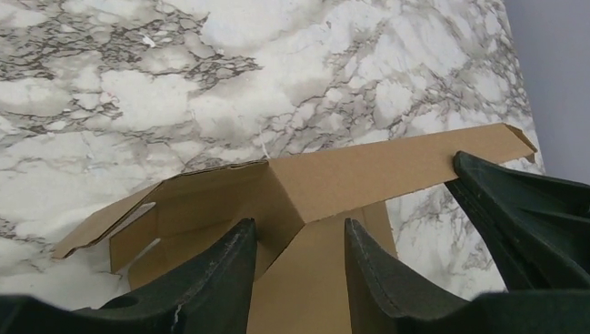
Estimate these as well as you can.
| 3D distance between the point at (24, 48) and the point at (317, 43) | 0.235m. |
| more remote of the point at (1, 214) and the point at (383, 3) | The point at (383, 3). |
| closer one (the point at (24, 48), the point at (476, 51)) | The point at (24, 48). |
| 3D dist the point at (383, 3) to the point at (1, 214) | 0.414m. |
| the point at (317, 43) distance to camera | 0.381m. |
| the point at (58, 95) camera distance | 0.243m. |
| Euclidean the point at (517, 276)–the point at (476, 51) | 0.493m. |
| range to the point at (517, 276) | 0.180m. |
